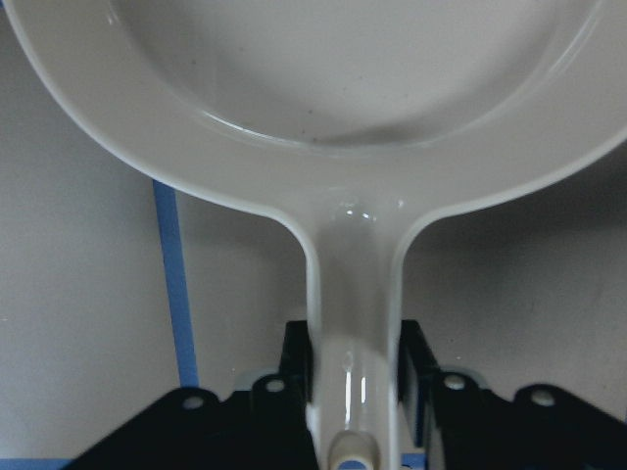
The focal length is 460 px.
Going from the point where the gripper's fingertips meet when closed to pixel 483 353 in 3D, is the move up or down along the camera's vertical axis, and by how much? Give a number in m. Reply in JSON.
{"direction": "down", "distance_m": 0.026}

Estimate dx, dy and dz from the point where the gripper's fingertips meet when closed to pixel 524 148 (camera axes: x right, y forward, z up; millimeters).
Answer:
(59, 0, 68)

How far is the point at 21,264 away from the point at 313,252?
0.17 m

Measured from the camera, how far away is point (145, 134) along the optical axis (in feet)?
0.51

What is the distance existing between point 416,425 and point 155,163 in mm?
110

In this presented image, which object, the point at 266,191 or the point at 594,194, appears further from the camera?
the point at 594,194

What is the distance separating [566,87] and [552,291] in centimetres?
11.1

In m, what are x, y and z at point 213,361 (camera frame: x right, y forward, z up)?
(-0.059, 0.248, -0.069)

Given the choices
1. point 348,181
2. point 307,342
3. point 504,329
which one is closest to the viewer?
point 307,342

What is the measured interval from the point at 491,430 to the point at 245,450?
0.150 feet

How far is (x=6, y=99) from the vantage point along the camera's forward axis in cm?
21.2

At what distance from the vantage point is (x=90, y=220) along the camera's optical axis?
0.23 metres

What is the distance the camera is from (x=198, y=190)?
146 mm

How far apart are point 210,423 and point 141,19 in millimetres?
151

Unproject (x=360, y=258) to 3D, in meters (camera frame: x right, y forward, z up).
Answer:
(0.013, 0.154, -0.008)

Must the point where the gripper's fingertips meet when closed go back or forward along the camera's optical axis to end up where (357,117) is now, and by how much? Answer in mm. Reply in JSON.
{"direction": "forward", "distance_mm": 31}

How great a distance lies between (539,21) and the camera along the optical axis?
7.00 inches

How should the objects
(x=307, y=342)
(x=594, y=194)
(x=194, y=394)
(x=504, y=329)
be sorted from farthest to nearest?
(x=504, y=329), (x=594, y=194), (x=307, y=342), (x=194, y=394)

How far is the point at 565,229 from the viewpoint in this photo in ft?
0.75

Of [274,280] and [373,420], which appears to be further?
[274,280]

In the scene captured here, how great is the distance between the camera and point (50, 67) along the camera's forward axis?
0.14m

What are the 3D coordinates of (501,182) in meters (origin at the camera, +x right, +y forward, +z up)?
(0.057, 0.146, 0.016)

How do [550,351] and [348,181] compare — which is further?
[550,351]

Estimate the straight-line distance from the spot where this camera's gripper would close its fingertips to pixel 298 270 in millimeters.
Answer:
80

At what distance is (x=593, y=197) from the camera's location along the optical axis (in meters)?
0.22

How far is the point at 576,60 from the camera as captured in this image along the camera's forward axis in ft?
0.57

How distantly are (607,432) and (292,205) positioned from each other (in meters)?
0.10
